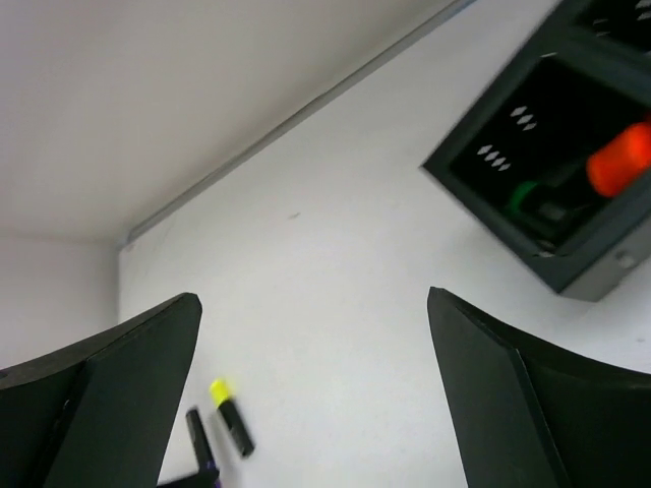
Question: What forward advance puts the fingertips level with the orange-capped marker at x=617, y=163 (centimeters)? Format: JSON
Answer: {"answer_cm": 8}

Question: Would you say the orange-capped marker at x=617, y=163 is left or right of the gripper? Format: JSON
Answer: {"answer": "right"}

